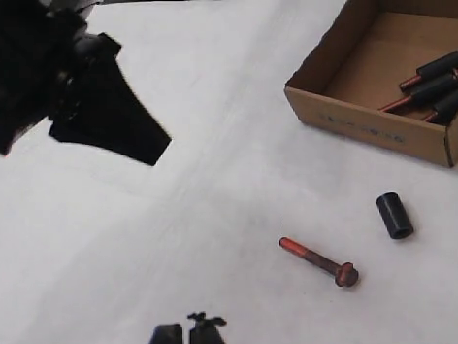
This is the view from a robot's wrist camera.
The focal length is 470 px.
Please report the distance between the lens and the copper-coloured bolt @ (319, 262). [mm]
395 mm

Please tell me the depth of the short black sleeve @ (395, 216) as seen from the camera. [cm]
37.9 cm

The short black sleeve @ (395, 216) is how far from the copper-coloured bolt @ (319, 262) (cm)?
6.9 cm

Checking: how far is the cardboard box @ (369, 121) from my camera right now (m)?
0.404 m

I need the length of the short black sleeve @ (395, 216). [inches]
1.6 in

